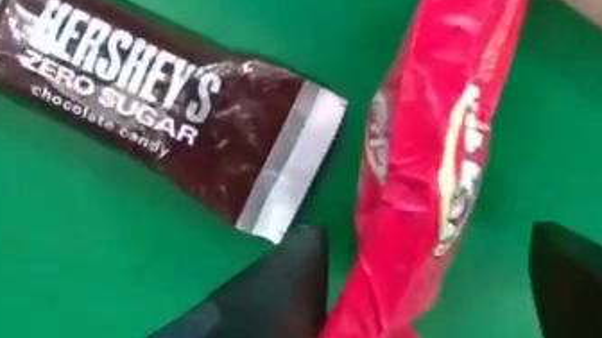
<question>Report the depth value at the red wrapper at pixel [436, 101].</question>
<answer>It's about 8.2 centimetres away.</answer>
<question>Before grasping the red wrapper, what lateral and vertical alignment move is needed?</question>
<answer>Approximately 0.3 centimetres to the left and 3.3 centimetres up.</answer>
